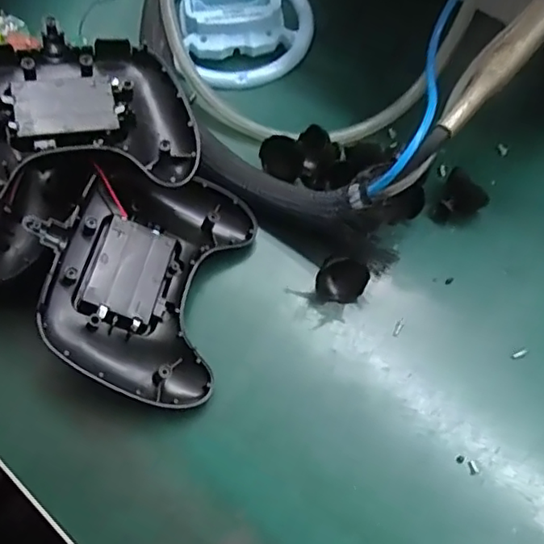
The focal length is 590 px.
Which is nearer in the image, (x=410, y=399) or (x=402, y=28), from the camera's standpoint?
(x=410, y=399)

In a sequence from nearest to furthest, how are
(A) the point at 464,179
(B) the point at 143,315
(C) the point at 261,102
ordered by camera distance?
1. (B) the point at 143,315
2. (A) the point at 464,179
3. (C) the point at 261,102

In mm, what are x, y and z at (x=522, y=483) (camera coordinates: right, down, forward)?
(116, 99, 276)

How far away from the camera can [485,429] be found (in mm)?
286

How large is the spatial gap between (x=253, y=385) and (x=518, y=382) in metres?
0.130

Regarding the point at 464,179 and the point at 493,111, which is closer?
the point at 464,179

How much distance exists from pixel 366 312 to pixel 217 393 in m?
0.089

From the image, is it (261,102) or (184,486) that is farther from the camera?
(261,102)

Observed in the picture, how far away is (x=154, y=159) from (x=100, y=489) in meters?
0.164

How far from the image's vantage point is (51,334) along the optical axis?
26.0cm

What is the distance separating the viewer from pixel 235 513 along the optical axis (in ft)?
0.840

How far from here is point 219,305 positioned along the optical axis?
30.8 centimetres

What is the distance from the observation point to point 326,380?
0.950 ft

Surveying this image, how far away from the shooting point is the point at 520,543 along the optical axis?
262 millimetres

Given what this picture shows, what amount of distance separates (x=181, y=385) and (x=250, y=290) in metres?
0.066

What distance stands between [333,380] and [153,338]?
91 millimetres

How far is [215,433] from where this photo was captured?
0.273 meters

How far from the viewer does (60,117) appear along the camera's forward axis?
0.977ft

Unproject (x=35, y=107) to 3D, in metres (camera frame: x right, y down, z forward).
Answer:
(-0.120, -0.082, 0.297)

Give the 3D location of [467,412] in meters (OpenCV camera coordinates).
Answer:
(0.094, 0.069, 0.289)

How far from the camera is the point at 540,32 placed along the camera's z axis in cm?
30.8

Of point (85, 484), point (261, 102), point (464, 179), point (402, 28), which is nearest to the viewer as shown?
point (85, 484)

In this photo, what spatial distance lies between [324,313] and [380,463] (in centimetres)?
8.1
